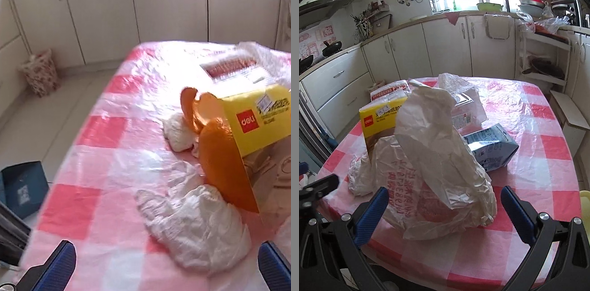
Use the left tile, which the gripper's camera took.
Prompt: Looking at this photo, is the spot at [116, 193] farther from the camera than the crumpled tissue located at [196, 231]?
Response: yes

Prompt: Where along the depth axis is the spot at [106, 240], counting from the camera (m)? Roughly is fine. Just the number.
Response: 0.19

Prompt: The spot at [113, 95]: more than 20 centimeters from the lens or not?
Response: yes

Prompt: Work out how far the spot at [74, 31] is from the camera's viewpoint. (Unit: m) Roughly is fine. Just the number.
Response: 1.17

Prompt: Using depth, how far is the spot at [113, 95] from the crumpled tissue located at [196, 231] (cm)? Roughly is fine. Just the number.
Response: 25

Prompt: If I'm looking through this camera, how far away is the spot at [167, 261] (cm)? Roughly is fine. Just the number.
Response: 17

